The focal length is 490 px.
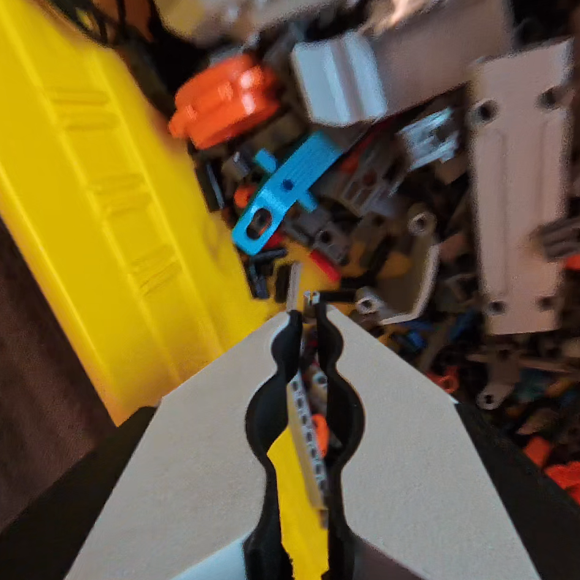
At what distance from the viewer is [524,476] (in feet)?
0.246

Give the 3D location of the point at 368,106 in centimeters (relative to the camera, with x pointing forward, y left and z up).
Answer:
(15.1, -2.4, 5.1)

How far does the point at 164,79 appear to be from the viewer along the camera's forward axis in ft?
0.555

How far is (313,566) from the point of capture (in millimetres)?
184

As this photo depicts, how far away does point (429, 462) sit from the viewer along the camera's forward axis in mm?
78

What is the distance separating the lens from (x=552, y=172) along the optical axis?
14.2 cm

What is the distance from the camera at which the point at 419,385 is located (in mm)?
98

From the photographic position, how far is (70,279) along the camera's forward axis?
4.96 inches

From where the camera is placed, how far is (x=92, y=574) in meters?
0.063

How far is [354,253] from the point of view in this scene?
20.3 cm
